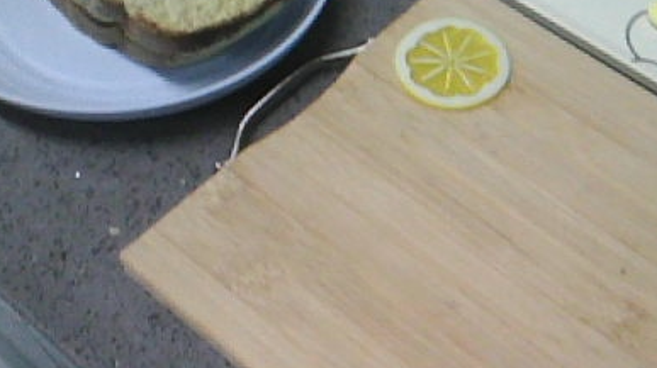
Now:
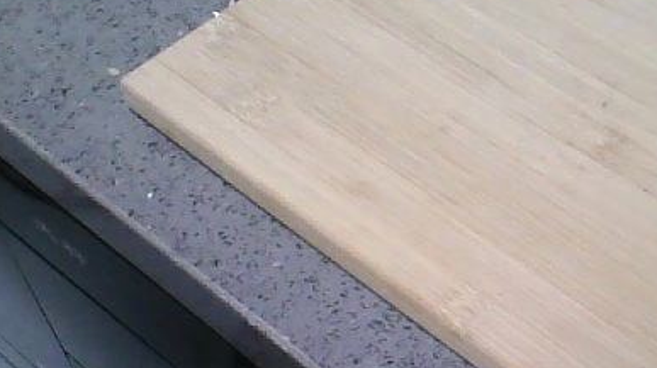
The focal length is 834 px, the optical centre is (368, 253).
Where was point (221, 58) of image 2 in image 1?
[223, 222]
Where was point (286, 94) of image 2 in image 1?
[289, 265]
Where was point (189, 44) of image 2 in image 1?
[189, 209]
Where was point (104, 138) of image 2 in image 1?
[104, 310]
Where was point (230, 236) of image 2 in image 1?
out of view
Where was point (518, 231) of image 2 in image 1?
out of view
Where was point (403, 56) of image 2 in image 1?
[411, 215]
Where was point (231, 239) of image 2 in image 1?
out of view
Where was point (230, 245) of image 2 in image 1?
out of view
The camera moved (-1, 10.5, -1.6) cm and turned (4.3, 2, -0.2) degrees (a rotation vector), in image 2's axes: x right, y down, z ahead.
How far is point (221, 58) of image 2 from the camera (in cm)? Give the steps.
Same point in image 1: (223, 222)
Lens distortion: small
With the camera's turn undone = (223, 222) rotated by (-4.3, -2, 0.2) degrees = (193, 284)
Parallax in y = 284 - 58 = 226 px
Pixels from centre = 284 - 253 = 31 px
Depth = (focal length × move down - pixels from centre × move ahead) / parallax = (834 × 10.5 - 31 × (-1.6)) / 226 = (8757 - (-49.6)) / 226 = 8806.6 / 226 = 39.0 cm
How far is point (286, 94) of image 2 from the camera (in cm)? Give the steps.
Same point in image 1: (289, 265)
Lens distortion: small
With the camera's turn undone = (289, 265) rotated by (-4.3, -2, 0.2) degrees = (259, 328)
Parallax in y = 328 - 94 = 234 px
Pixels from centre = 328 - 253 = 75 px
Depth = (focal length × move down - pixels from centre × move ahead) / parallax = (834 × 10.5 - 75 × (-1.6)) / 234 = (8757 - (-120)) / 234 = 8877 / 234 = 37.9 cm
